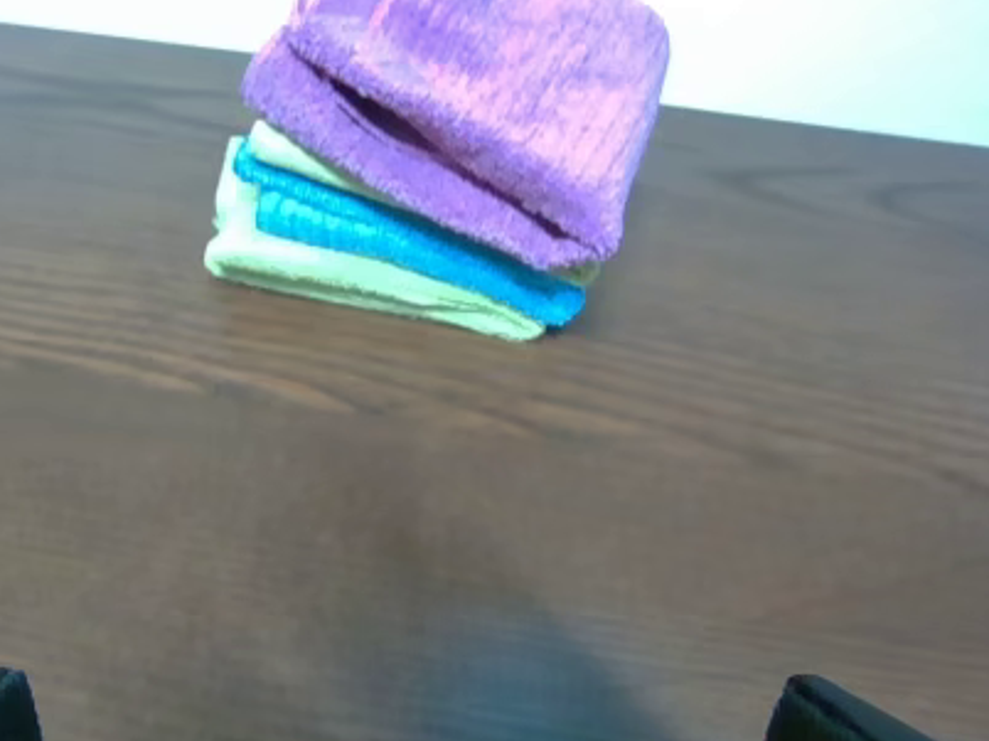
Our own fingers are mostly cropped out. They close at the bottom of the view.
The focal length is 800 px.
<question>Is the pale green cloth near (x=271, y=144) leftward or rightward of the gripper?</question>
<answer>Left, no doubt.</answer>
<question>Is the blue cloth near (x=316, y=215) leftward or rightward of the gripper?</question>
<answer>Left, no doubt.</answer>
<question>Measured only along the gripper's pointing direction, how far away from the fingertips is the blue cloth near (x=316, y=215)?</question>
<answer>Roughly 27.1 cm ahead of the tips.</answer>
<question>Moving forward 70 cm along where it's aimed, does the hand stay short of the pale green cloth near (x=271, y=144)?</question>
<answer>No.</answer>
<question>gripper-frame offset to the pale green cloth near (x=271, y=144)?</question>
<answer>The gripper should go 4.9 cm left, 3.4 cm up and 26.8 cm forward.</answer>
